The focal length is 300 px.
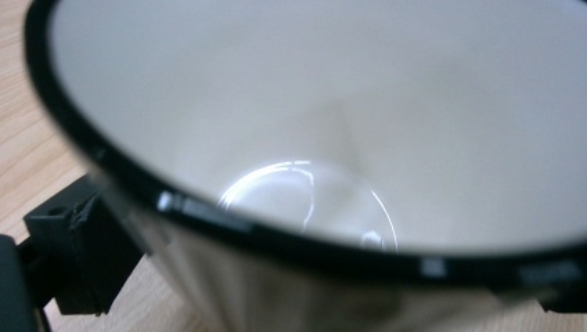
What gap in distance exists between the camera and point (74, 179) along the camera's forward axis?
0.13m

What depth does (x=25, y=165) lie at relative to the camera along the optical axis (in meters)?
0.14

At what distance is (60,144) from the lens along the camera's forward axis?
5.69 inches

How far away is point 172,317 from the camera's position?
0.10 metres

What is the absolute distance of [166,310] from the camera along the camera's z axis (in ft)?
0.34

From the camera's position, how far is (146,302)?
0.10 metres

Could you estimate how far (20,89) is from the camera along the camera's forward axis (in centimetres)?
16.6

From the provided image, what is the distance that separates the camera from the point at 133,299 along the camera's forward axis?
0.10m

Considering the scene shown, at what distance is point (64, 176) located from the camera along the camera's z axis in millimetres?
134
